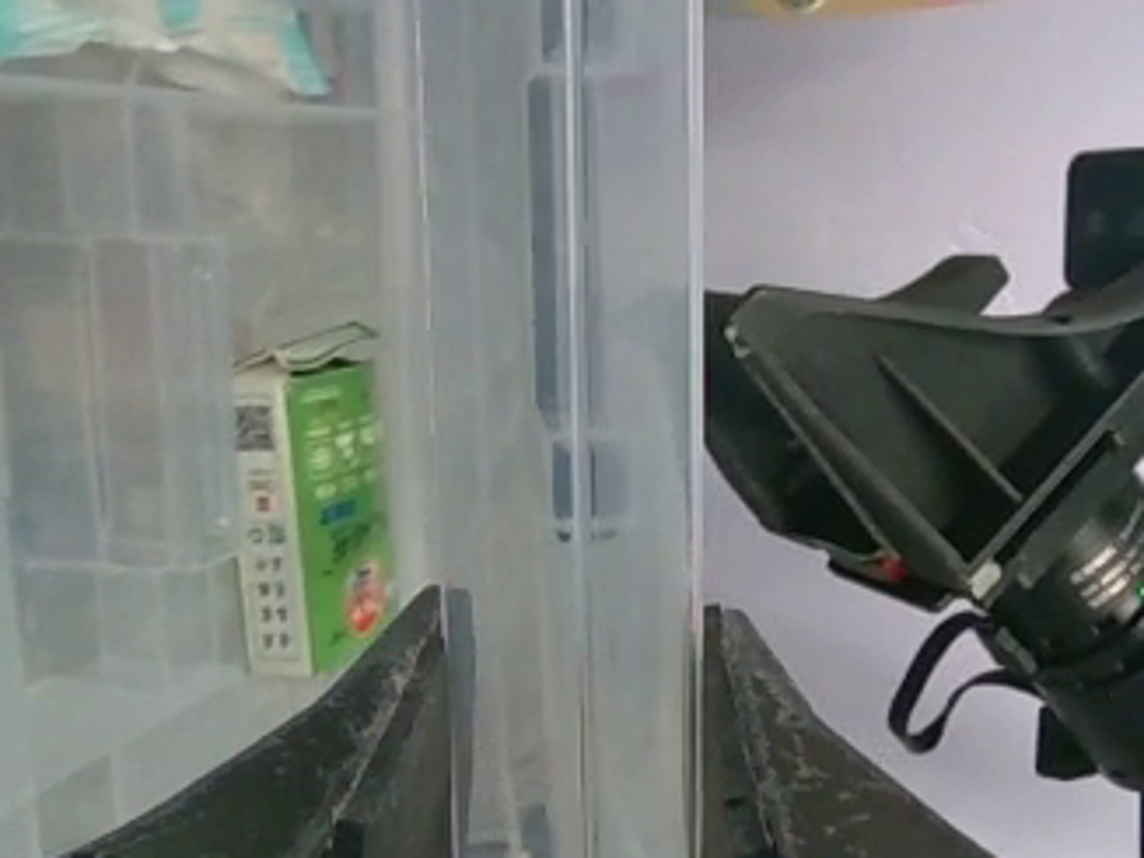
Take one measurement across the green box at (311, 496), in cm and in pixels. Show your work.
Real span ≈ 5.7 cm
Endpoints: (303, 358), (321, 669)
Span in the image = √((321 − 303)² + (669 − 358)²) = 312 px
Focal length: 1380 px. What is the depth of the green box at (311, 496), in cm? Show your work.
Distance from the camera = focal length × real span ÷ span in the image = 1380 × 5.7 ÷ 312 = 25.2 cm
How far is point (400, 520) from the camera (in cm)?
27.6
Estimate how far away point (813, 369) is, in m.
0.298
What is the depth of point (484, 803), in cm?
12.7
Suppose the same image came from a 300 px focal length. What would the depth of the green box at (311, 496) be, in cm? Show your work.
Distance from the camera = focal length × real span ÷ span in the image = 300 × 5.7 ÷ 312 = 5.5 cm
